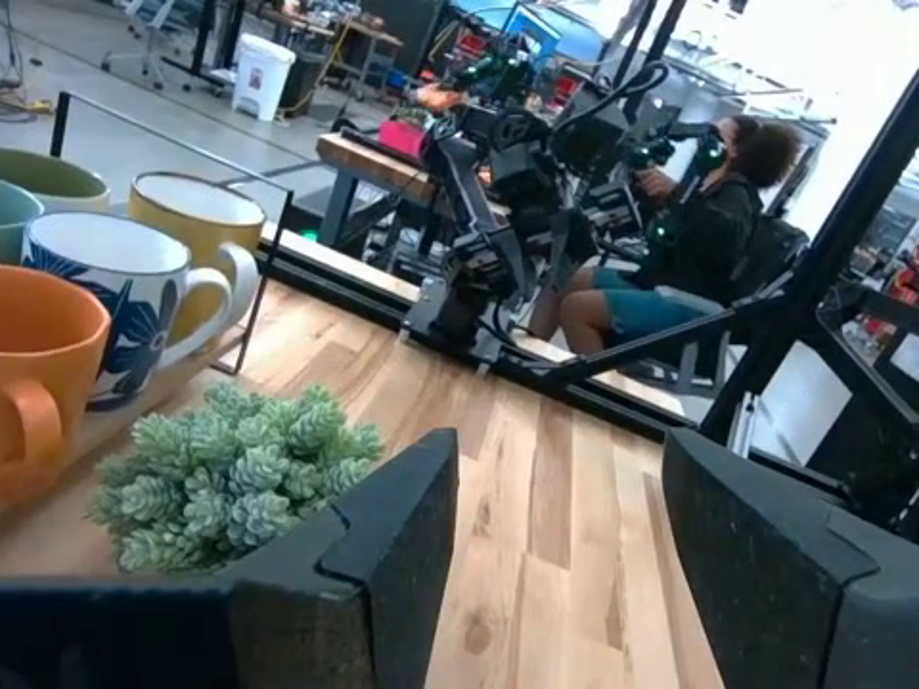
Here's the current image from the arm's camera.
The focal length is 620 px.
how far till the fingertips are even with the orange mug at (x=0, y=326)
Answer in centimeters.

The gripper's remaining advance to be level with the orange mug at (x=0, y=326) is 21.6 centimeters.

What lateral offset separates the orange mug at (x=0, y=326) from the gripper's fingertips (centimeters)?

The arm's lateral step to align the jaws with the orange mug at (x=0, y=326) is 28.6 centimeters to the left.

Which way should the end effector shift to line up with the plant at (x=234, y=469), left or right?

Horizontally, the plant at (x=234, y=469) is offset from the gripper to the left.

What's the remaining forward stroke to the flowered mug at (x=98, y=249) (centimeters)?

Ignoring sideways offset, the flowered mug at (x=98, y=249) is ahead of the fingertips along the gripper's axis by 25.9 centimeters.

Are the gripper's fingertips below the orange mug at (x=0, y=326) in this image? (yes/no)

Yes.

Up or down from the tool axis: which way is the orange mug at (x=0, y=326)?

In gripper coordinates, pointing straight at the orange mug at (x=0, y=326) requires the gripper to move down.

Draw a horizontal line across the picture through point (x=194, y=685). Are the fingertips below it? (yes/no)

No.

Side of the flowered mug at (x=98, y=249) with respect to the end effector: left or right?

From the hand's current position, the flowered mug at (x=98, y=249) is to the left.

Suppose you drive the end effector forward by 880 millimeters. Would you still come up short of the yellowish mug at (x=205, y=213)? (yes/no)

no

